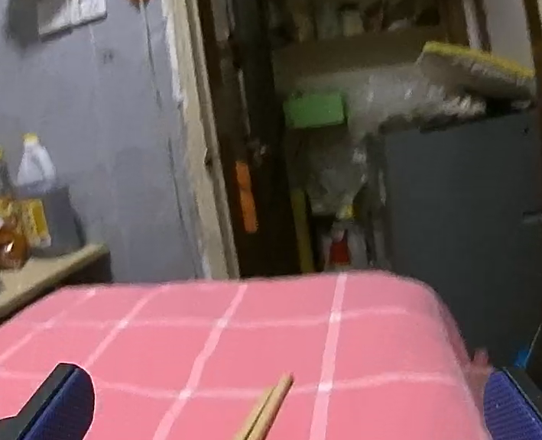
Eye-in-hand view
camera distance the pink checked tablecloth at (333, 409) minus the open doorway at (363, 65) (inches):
-67.5
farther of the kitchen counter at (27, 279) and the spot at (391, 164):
spot at (391, 164)
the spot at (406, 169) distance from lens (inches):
45.0
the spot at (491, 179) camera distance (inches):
44.2
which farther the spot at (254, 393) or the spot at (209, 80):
spot at (209, 80)
